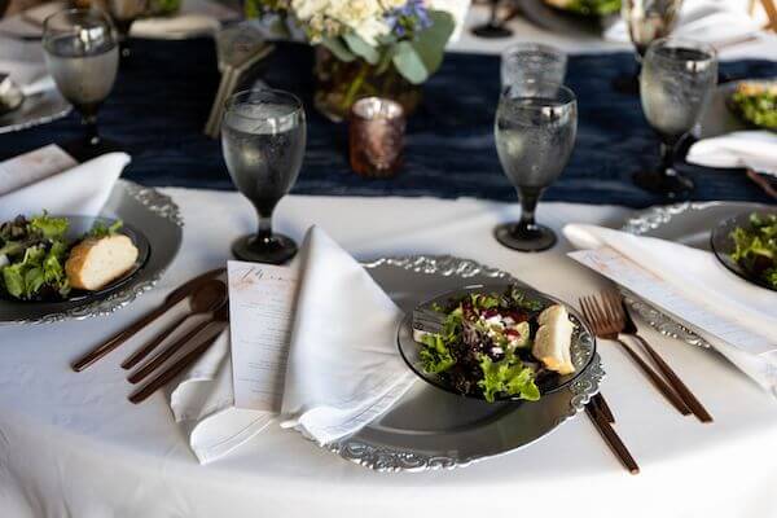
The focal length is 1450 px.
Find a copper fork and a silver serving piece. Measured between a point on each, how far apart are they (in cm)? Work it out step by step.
Copper fork: pixel (654, 355), depth ≈ 146.8 cm
Silver serving piece: pixel (448, 413), depth ≈ 137.7 cm
Difference in the image plane ≈ 21.7 cm
Depth difference = 146.8 - 137.7 = 9.1 cm
Straight-line distance = √(difference in the image plane² + depth difference²) = √(21.7² + 9.1²) = 23.5 cm
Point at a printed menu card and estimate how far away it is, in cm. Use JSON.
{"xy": [260, 332], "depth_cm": 146.6}
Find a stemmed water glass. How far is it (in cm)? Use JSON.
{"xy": [264, 162], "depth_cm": 158.8}
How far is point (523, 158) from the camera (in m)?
1.632
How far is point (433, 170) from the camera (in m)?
1.903
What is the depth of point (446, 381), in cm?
137.1
